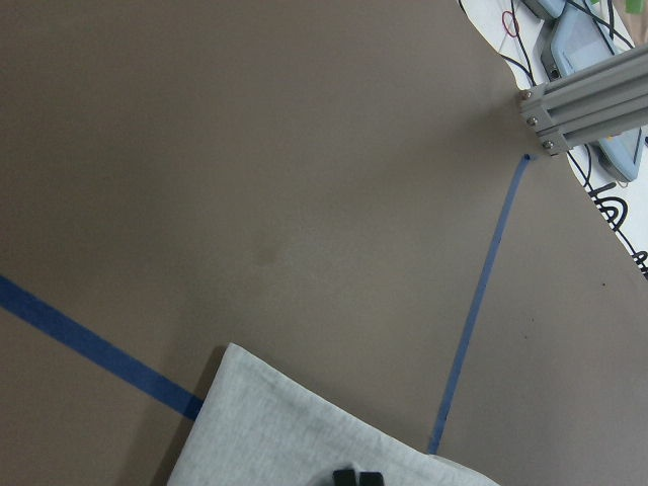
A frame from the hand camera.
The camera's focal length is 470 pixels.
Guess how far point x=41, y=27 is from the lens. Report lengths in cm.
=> Approx. 21.4 cm
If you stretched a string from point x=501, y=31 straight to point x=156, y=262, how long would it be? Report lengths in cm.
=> Approx. 65.1 cm
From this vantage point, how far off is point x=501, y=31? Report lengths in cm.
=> Approx. 68.4 cm
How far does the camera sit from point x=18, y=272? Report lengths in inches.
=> Approx. 7.6 in
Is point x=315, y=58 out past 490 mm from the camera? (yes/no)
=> No
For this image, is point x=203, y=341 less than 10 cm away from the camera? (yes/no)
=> No
